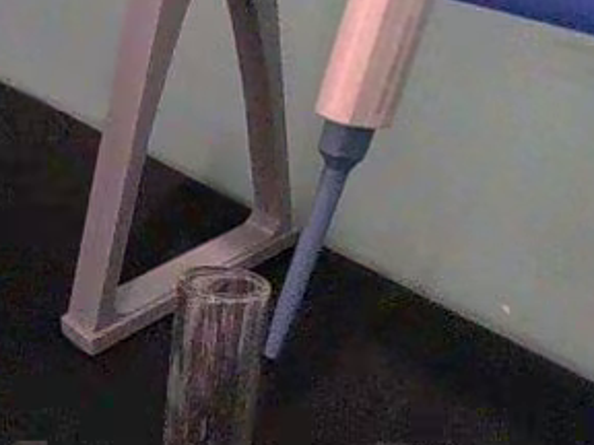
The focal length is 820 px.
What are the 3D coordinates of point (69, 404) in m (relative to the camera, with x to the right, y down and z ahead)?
(-0.107, 0.086, 0.372)

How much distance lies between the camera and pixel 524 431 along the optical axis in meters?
0.395

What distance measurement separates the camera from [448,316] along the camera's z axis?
0.466m

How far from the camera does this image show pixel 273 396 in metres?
0.395

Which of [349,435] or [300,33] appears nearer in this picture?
[349,435]

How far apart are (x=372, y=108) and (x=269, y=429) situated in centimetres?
17.3

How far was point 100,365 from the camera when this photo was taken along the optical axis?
1.307 ft

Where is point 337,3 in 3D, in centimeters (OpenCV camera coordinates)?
(2.2, -12.3, 46.0)

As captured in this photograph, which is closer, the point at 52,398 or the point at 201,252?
the point at 52,398

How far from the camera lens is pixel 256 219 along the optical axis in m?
0.503

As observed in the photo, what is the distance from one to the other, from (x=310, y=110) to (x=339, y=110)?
22.6 cm

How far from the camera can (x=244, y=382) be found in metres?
0.153

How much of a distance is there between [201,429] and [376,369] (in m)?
0.275

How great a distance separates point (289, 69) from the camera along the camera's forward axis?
491mm

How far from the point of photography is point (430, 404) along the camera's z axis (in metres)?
0.404

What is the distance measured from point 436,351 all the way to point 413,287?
61 mm

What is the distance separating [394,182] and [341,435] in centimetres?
15.8

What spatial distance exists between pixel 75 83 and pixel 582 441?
44.4 centimetres

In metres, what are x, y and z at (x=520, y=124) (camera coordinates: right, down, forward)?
(0.108, -0.048, 0.417)

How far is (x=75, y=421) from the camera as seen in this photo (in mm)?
364

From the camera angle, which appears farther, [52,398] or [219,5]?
[219,5]
